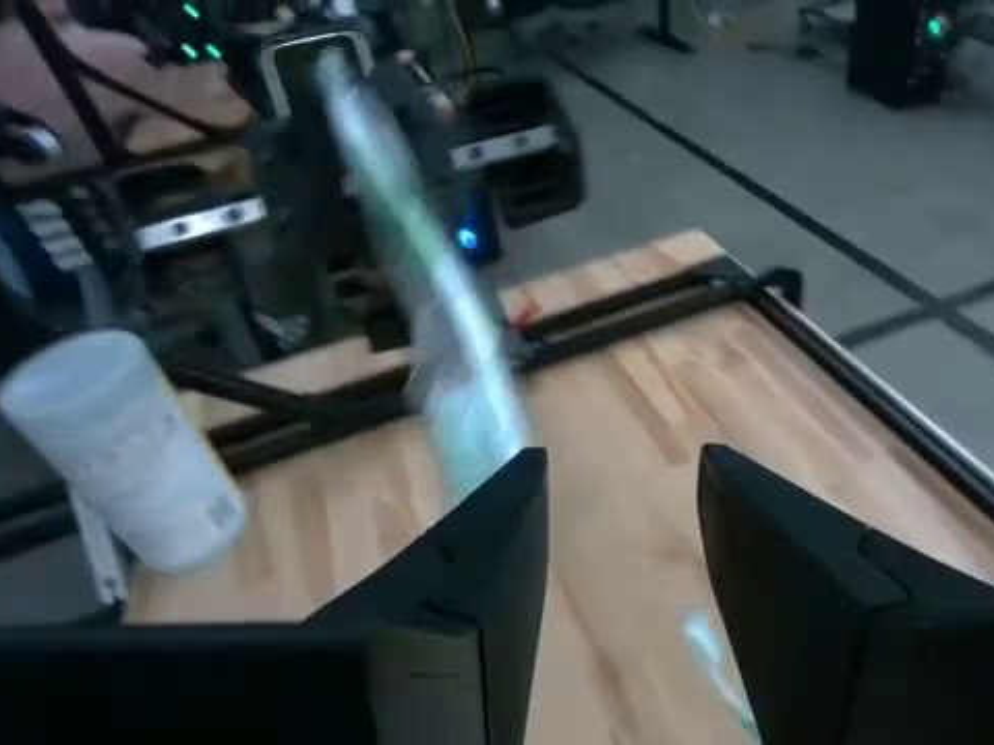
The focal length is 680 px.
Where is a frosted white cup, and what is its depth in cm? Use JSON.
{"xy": [85, 396], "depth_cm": 50.6}
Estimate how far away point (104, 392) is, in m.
0.512
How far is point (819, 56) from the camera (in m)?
3.952
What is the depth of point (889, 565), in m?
0.068
